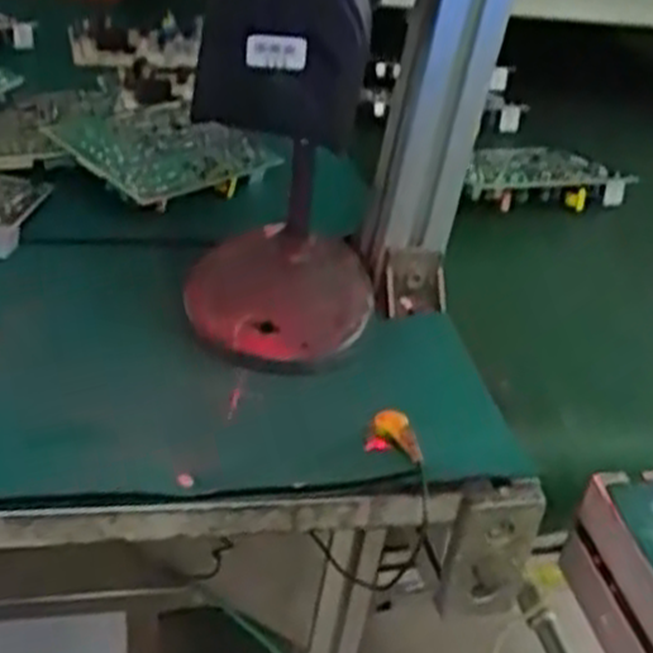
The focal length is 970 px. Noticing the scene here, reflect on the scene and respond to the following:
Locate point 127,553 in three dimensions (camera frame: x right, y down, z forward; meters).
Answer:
(-0.143, 0.163, 0.696)

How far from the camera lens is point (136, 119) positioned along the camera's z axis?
2.173 feet

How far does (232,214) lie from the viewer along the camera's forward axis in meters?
0.667

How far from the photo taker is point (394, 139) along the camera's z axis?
560mm

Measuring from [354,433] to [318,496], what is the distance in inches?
1.68

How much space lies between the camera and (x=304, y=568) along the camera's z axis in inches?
27.19

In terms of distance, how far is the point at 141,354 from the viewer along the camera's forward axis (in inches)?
21.66

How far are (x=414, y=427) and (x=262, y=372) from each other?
0.086 m

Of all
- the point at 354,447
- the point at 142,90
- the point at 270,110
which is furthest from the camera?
the point at 142,90

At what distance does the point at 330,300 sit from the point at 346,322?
0.88 inches

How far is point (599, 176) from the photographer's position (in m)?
0.733

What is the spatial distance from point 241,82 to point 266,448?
16.8 cm

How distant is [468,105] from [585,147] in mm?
315

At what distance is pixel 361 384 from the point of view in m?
0.502

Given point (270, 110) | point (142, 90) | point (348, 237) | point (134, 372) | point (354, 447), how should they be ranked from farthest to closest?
1. point (142, 90)
2. point (348, 237)
3. point (134, 372)
4. point (354, 447)
5. point (270, 110)

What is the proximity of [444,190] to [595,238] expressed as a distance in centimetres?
23.0

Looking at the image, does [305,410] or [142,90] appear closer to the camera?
[305,410]

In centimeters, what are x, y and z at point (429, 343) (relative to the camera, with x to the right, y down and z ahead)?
(5.7, 0.9, 54.2)

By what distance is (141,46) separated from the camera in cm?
90.0

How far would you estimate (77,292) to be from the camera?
57.4 cm

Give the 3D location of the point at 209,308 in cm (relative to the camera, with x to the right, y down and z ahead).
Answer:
(-6.4, -1.0, 52.9)

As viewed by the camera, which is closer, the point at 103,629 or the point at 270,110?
the point at 270,110

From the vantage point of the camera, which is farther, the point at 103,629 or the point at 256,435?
the point at 103,629
